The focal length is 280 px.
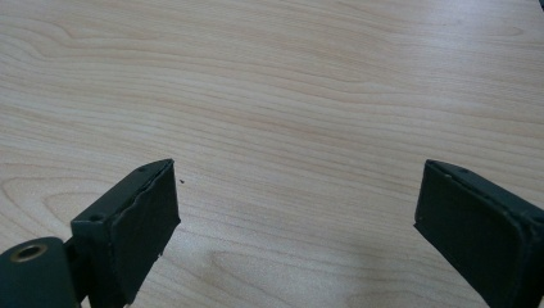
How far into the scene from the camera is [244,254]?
4.66 inches

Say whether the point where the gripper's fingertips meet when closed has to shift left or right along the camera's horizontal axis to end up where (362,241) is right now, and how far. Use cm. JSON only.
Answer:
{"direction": "right", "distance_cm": 3.1}

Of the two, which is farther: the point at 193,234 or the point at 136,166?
the point at 136,166

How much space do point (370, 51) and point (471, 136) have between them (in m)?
0.086

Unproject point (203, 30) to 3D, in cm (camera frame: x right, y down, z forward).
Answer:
(-5.3, -9.5, 21.5)

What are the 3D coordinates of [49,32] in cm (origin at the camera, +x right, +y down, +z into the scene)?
(-17.3, -9.4, 21.6)

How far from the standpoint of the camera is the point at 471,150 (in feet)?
0.482

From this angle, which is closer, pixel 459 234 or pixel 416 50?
pixel 459 234

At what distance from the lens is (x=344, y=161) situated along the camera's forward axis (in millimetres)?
145

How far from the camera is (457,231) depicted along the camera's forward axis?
0.078m

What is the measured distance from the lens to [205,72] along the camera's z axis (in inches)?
7.32

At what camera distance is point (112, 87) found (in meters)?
0.179

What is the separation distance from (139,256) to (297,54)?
0.543ft

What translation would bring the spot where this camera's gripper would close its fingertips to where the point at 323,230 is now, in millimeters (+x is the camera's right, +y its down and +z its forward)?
(14, 28, 12)

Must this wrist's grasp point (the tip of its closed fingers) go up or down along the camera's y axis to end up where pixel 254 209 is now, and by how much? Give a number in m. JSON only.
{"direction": "down", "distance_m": 0.020}

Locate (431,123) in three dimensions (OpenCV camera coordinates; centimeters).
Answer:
(9.1, -1.7, 15.8)

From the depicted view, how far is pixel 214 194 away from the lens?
13.5 centimetres

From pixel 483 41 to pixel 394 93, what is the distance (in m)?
0.093

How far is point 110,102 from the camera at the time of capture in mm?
172

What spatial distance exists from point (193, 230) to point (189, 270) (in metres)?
0.017

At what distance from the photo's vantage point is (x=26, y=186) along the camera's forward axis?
13.8 cm

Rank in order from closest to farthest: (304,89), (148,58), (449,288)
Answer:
1. (449,288)
2. (304,89)
3. (148,58)

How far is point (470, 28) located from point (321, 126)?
0.510ft

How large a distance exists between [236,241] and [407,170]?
9.1 centimetres

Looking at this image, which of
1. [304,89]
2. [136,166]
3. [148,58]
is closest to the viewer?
[136,166]

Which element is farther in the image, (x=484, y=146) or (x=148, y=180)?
(x=484, y=146)

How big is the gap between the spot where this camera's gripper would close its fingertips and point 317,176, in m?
0.031
